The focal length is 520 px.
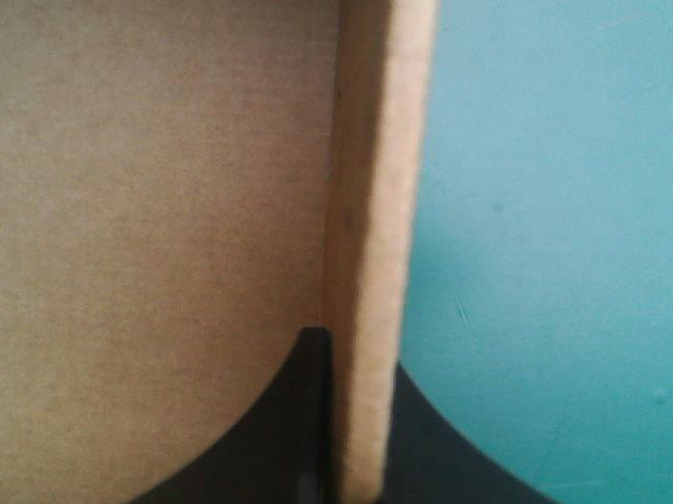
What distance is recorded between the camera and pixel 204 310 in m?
0.159

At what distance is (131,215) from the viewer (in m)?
0.153

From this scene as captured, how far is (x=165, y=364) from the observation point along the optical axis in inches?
6.40

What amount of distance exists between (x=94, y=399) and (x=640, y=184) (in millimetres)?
188

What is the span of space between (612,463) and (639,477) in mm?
11

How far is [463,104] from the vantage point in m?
0.171

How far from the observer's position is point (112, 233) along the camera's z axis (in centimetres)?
15.4

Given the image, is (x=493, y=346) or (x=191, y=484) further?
(x=493, y=346)

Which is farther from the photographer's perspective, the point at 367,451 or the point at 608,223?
the point at 608,223

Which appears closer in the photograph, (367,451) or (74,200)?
(367,451)

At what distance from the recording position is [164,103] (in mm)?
147

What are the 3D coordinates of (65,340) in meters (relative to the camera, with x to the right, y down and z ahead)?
(-0.082, 0.027, 0.161)

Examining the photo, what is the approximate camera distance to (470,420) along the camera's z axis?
7.36 inches

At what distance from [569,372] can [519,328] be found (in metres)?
0.023

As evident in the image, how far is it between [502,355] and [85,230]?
5.51 inches

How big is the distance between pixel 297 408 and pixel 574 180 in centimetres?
13.2

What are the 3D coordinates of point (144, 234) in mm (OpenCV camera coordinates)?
(-56, -5, 155)

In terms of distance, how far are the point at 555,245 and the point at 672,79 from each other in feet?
0.211

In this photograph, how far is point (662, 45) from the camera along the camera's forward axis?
167 mm

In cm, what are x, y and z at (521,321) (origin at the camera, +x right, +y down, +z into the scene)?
(6.3, 2.4, 18.1)

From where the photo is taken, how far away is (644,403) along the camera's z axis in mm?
186
